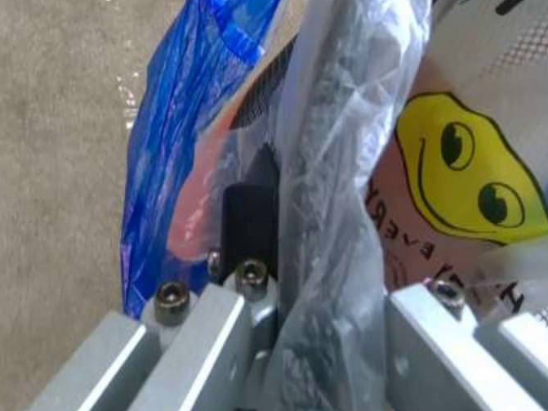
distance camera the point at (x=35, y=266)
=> ~411 millimeters
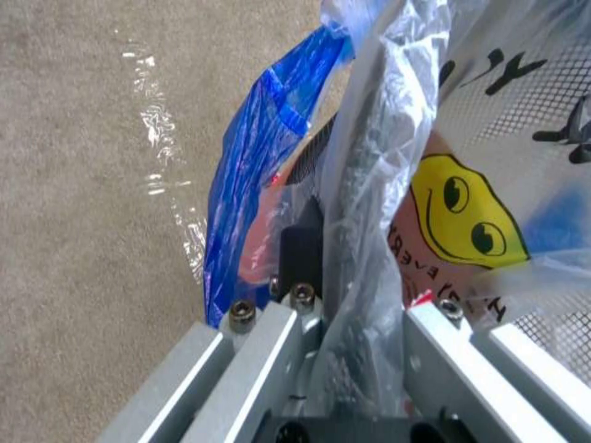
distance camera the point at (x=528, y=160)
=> ~177 millimeters
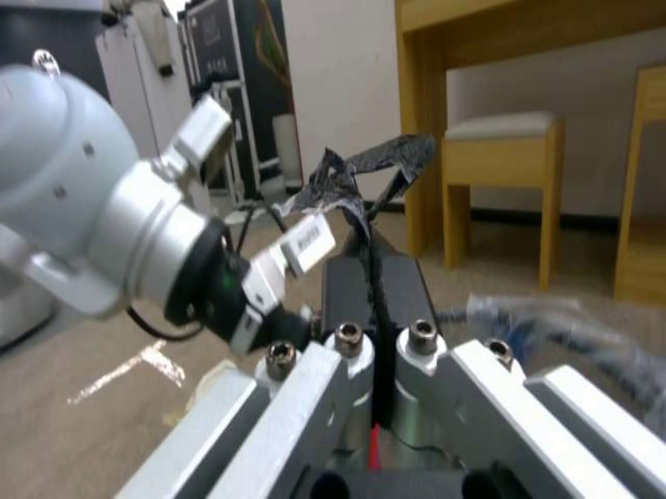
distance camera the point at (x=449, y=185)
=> ~1255 millimeters
